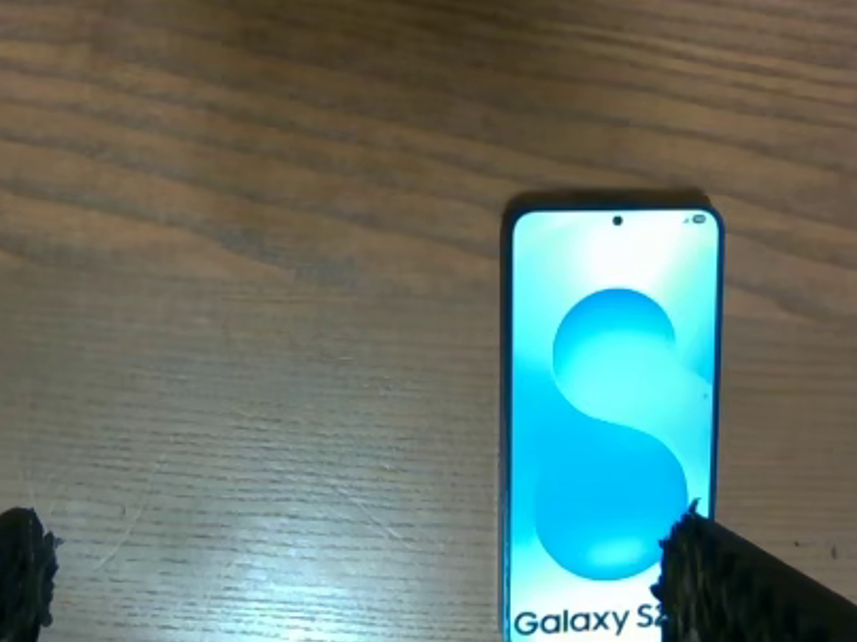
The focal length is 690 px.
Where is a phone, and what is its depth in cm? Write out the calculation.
Location: (615, 256)
Edges: (502, 425), (715, 425)
Apparent span = 715 - 502 = 213 px
True span: about 7.5 cm
Distance from the camera = focal length * true span / apparent span = 690 * 7.5 / 213 = 24.3 cm
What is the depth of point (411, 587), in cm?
24.1
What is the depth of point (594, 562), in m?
0.237
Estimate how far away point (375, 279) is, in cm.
23.0
